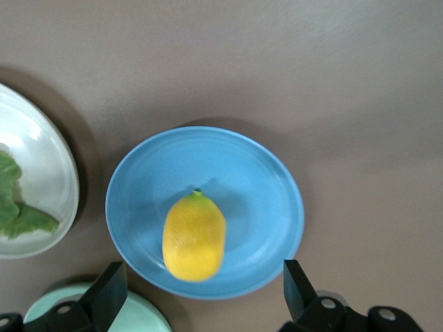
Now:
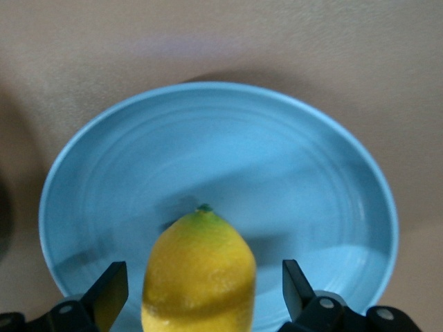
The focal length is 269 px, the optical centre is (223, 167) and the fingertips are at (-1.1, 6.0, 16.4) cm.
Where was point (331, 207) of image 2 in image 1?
[267, 188]
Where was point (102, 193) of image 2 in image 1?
[141, 183]
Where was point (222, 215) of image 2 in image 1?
[207, 196]
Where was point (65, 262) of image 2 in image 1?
[118, 226]
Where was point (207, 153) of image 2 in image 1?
[199, 160]
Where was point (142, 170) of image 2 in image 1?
[163, 169]
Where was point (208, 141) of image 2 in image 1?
[200, 154]
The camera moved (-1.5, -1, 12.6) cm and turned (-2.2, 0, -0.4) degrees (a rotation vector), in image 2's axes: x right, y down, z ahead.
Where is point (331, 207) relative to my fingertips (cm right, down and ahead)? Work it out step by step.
Match in image 1: (267, 188)
Lens distortion: small
Corrected for the turn = (267, 188) rotated by (2.2, 0, 0.4) degrees = (267, 178)
Parallax in x = 267 − 331 = -64 px
Pixels from centre = 267 − 223 = 44 px
Depth = (focal length × move right − pixels from centre × move ahead) / parallax = (269 × (-1.5) − 44 × 12.6) / (-64) = (-403.5 − 554.4) / (-64) = -957.9 / (-64) = 15.0 cm
Right of the camera = (x − centre x) × depth / focal length = (331 − 223) × 15.0 / 269 = 6.0 cm
Down from the camera = (y − centre y) × depth / focal length = (207 − 167) × 15.0 / 269 = 2.2 cm
Offset = (right, down, depth) − fingertips = (6.0, 2.2, 15.0) − (-1.1, 6.0, 16.4) = (7.1, -3.8, -1.4) cm
Between the fingers? no
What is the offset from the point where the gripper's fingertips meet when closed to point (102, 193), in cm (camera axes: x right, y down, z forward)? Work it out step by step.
Match in image 1: (141, 183)
Lens distortion: small
Corrected for the turn = (141, 183) rotated by (2.2, 0, 0.4) degrees = (141, 172)
Parallax in x = 141 − 102 = 39 px
Pixels from centre = 141 − 223 = -82 px
Depth = (focal length × move right − pixels from centre × move ahead) / parallax = (269 × (-1.5) − (-82) × 12.6) / 39 = (-403.5 − (-1033.2)) / 39 = 629.7 / 39 = 16.1 cm
Right of the camera = (x − centre x) × depth / focal length = (102 − 223) × 16.1 / 269 = -7.2 cm
Down from the camera = (y − centre y) × depth / focal length = (193 − 167) × 16.1 / 269 = 1.6 cm
Offset = (right, down, depth) − fingertips = (-7.2, 1.6, 16.1) − (-1.1, 6.0, 16.4) = (-6.1, -4.4, -0.3) cm
Between the fingers? no
